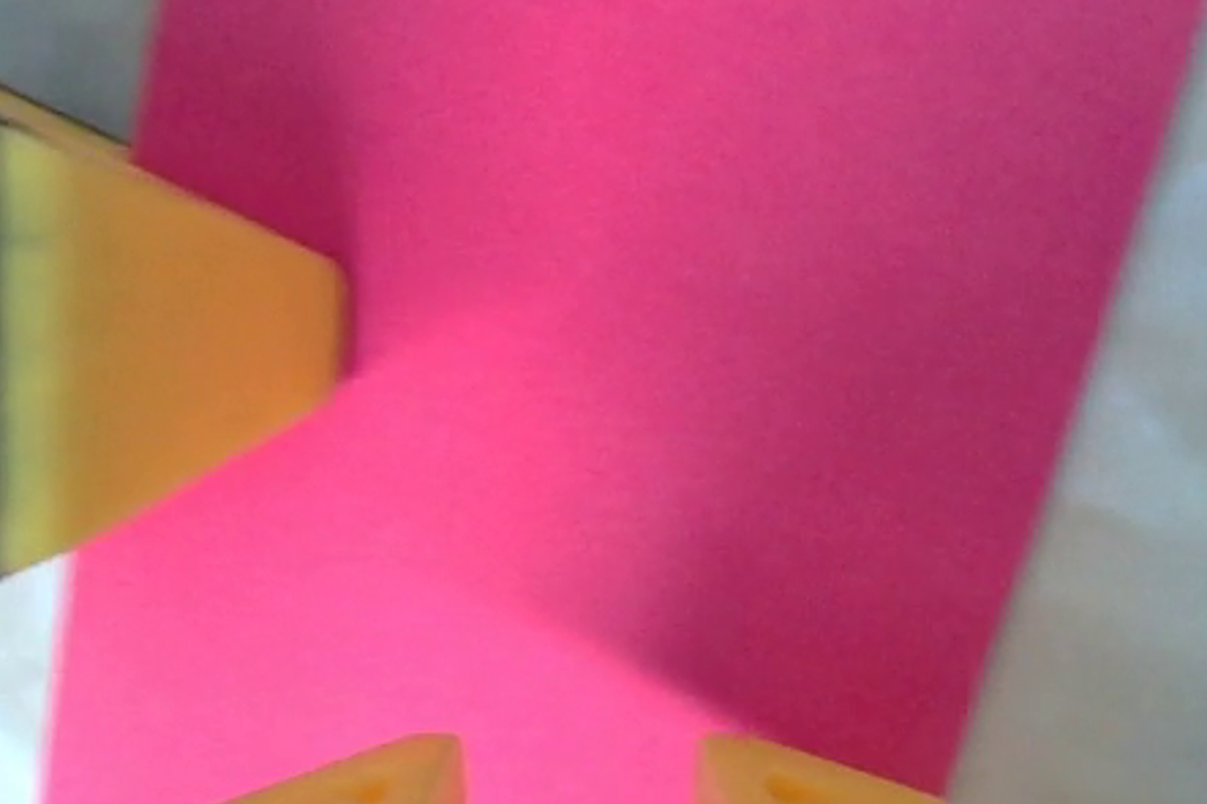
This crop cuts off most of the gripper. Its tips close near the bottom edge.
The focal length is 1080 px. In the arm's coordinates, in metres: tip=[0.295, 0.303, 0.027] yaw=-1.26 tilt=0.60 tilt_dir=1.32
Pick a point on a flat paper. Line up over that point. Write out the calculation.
Flat paper: at (739, 124)
Going straight down, the gripper lands at: (666, 709)
Offset right in the image ~ 0.008 m
Offset up in the image ~ 0.057 m
Image right, in the arm's axes = (cos(yaw), sin(yaw)) = (cos(-1.26), sin(-1.26)) = (0.306, -0.952)
Image up, in the arm's axes = (-sin(yaw), cos(yaw)) = (0.952, 0.306)
Move = offset right * image right + offset up * image up = 0.008 * (0.306, -0.952) + 0.057 * (0.952, 0.306) = (0.057, 0.010) m
New position = tip + move = (0.295, 0.303) + (0.057, 0.010) = (0.352, 0.313) m
Length of the move = sqrt(0.057**2 + 0.010**2) = 0.058 m
Lined up already (within 0.02 m)? 0.058 >= 0.02, so no
